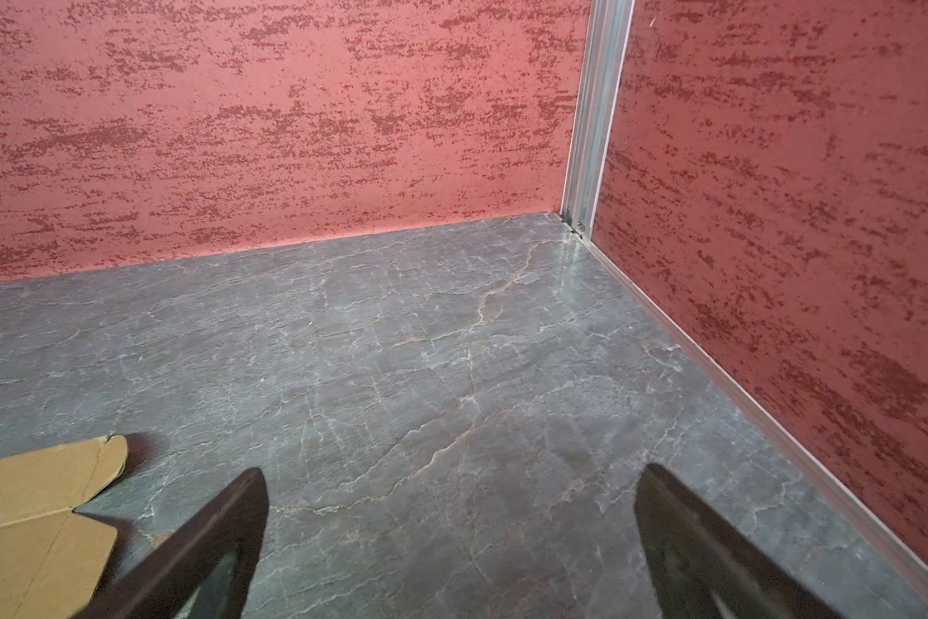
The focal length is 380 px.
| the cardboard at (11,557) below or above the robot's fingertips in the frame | below |
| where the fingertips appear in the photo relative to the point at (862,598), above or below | above |
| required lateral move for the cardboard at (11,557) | left |
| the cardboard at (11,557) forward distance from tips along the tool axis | 0.053 m |
